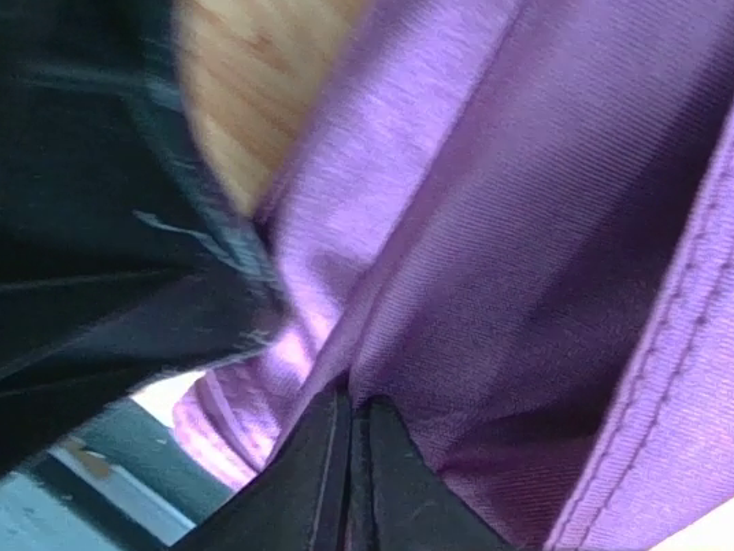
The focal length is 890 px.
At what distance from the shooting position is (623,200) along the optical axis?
0.128m

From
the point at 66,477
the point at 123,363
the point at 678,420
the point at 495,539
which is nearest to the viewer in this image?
the point at 495,539

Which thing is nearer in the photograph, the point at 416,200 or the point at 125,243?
the point at 125,243

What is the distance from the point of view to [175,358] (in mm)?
144

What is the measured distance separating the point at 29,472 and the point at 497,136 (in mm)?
146

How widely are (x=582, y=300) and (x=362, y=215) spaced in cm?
3.9

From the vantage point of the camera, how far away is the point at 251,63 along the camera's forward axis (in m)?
0.150

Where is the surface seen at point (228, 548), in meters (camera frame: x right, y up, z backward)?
(-0.013, -0.026, -0.082)

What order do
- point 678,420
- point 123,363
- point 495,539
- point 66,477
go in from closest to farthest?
point 495,539 < point 678,420 < point 123,363 < point 66,477

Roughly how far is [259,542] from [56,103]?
4.9 centimetres

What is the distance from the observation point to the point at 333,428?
12.5 centimetres

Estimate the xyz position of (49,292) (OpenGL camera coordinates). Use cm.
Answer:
(-4.0, -0.2, -11.1)

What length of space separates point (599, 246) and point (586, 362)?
0.063 ft

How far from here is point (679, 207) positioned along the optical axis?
12.6cm

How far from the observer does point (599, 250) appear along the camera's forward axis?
13.1 cm

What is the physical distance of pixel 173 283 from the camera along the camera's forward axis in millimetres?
127

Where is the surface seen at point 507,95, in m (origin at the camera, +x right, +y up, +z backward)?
(0.020, 0.025, -0.127)

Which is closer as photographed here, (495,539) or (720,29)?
(495,539)

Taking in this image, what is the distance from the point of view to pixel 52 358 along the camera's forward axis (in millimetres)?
123

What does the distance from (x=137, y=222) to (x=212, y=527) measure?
44 mm

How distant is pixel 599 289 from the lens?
0.439ft

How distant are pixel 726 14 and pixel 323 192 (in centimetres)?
6.6

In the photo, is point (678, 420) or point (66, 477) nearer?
point (678, 420)
